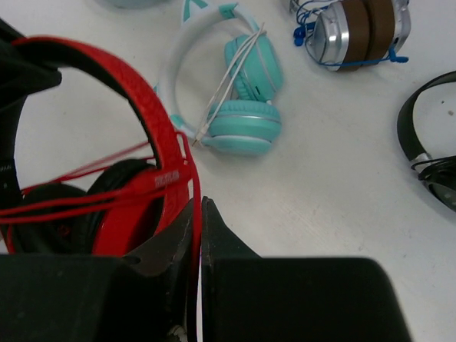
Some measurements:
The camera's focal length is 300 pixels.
### Let me know the depth of the red ear cup at (x=126, y=231).
Options: 0.375 m | 0.186 m | 0.264 m
0.186 m

### How far ahead, along the approach direction, is the black headphones at (x=438, y=173) from the gripper fingers?
Options: 0.114 m | 0.176 m | 0.073 m | 0.274 m
0.114 m

### How far laterally do the gripper fingers have to travel to be aligned with the red ear cup at (x=126, y=231)?
Options: left 0.048 m | right 0.048 m
left 0.048 m

### The headband at (x=412, y=148) — depth?
Options: 0.686 m | 0.329 m
0.329 m

